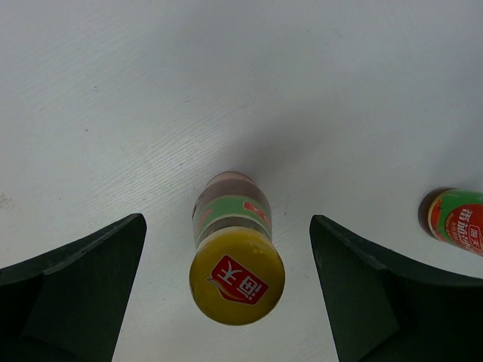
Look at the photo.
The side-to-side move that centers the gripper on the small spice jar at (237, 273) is 0.2 inches right.
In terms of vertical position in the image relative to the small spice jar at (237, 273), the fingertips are further up.
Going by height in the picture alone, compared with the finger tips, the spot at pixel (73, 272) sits lower.
